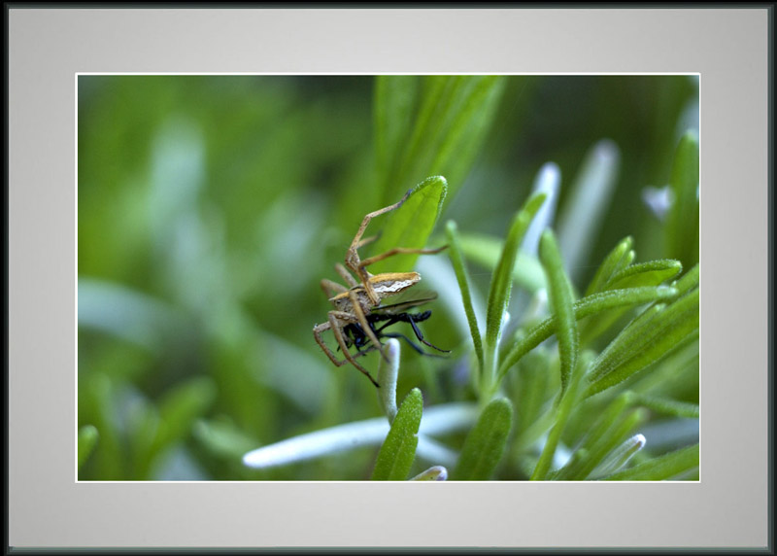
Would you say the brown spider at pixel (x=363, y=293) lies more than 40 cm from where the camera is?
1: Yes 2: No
2
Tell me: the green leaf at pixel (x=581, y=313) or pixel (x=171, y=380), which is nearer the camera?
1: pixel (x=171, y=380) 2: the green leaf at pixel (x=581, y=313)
2
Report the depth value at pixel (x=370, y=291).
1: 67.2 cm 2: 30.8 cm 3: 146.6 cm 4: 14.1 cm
4
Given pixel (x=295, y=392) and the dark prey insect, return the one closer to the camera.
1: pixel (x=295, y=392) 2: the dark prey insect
2
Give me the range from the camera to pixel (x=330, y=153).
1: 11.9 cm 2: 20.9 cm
2
